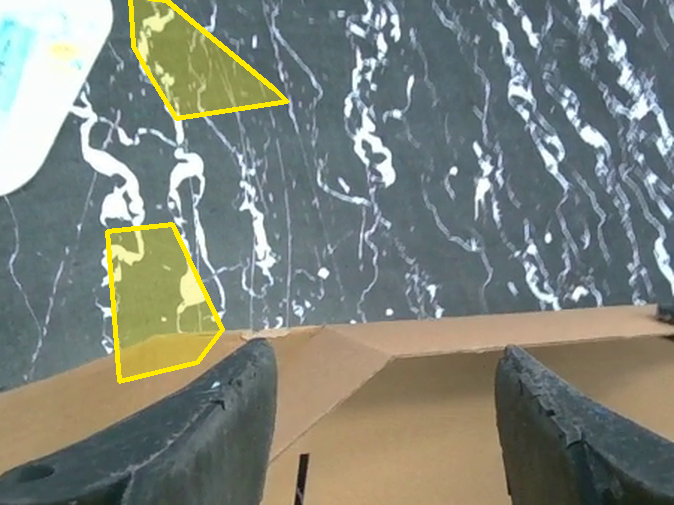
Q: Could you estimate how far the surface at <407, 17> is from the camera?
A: 0.507 metres
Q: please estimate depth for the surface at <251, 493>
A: 0.125 metres
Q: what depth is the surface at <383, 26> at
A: 0.493 metres
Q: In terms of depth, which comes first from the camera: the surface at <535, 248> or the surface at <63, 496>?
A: the surface at <63, 496>
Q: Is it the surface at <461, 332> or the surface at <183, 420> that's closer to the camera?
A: the surface at <183, 420>
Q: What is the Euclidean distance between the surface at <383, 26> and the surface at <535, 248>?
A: 0.203 metres
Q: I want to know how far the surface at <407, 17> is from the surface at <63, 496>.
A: 0.496 metres
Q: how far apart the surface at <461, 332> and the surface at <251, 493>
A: 0.127 metres
